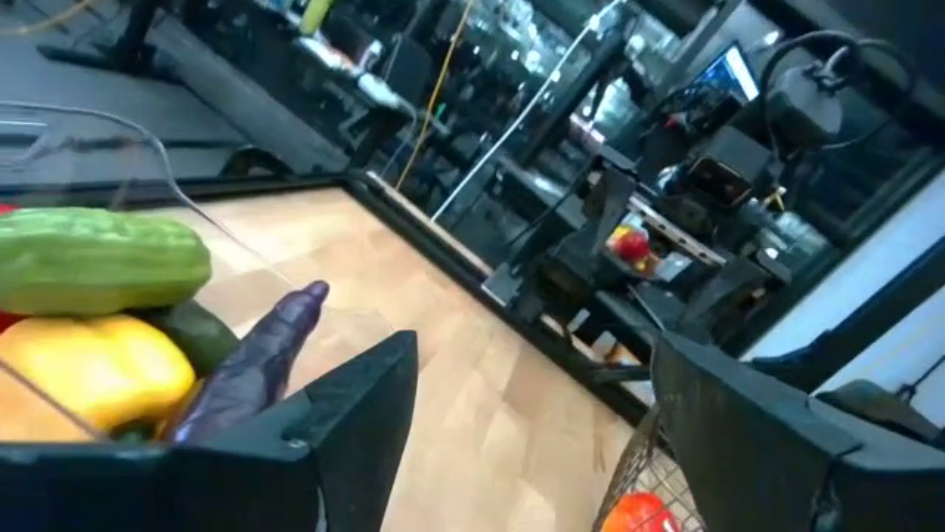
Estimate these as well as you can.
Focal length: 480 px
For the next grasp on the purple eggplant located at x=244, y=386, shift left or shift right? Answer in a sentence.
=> For alignment with the purple eggplant located at x=244, y=386, the direction of travel is left.
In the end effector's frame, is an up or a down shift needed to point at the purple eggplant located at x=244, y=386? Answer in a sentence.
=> To aim directly at the purple eggplant located at x=244, y=386, the end effector must shift, in its own frame, down.
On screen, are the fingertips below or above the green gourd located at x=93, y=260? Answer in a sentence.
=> The fingertips appear below the green gourd located at x=93, y=260 in the frame.
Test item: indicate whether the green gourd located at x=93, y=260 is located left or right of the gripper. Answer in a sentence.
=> Relative to my fingers, the green gourd located at x=93, y=260 is on my left.
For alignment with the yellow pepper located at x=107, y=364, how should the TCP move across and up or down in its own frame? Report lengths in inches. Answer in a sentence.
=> The sideways and vertical offset from the gripper's axis to the yellow pepper located at x=107, y=364 is 6.9 inches left and 2.2 inches down.
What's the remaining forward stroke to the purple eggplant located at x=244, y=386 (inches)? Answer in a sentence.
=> In the gripper's forward direction, the gap from the tips to the purple eggplant located at x=244, y=386 measures 4.1 inches.
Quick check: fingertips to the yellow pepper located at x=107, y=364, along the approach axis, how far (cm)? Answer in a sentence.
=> In the pointing direction, the distance still to close between the jaws and the yellow pepper located at x=107, y=364 is 8.5 centimetres.
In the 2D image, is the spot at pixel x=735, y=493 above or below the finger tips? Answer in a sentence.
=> In the 2D image, the spot at pixel x=735, y=493 is below the finger tips.
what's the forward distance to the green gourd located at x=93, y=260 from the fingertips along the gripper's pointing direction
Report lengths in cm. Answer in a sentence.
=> Along the tool axis, the green gourd located at x=93, y=260 sits beyond the tool tip by 10.0 centimetres.
